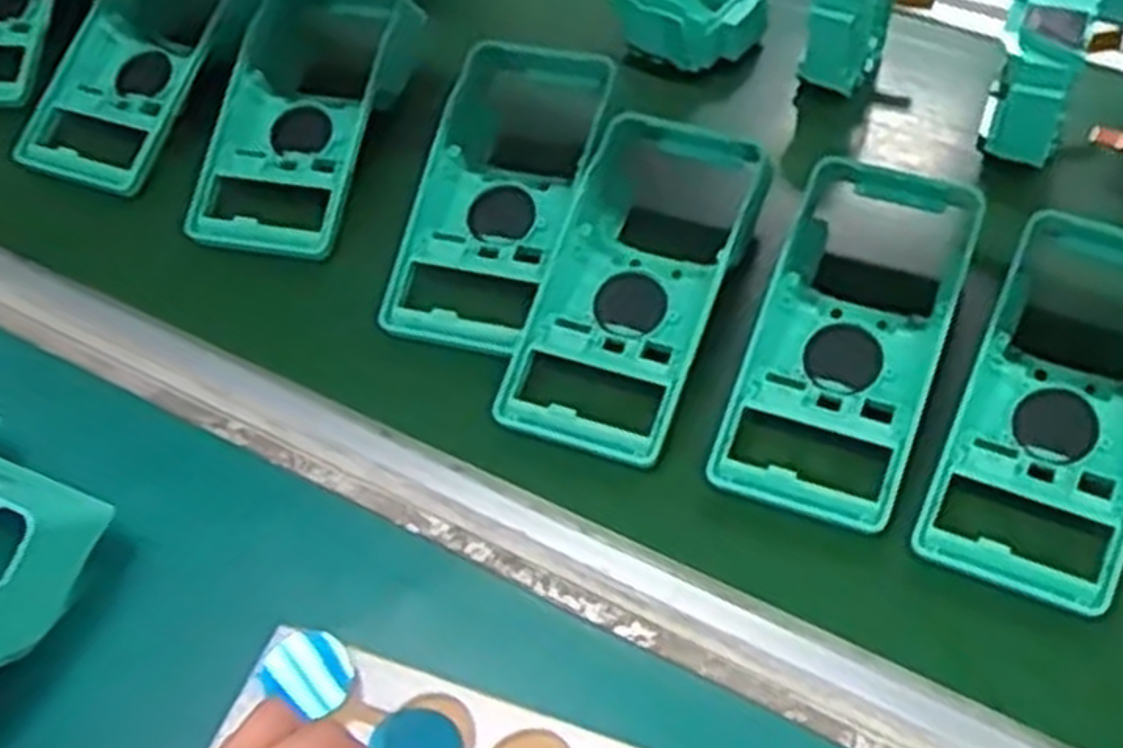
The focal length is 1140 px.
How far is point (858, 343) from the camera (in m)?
0.499
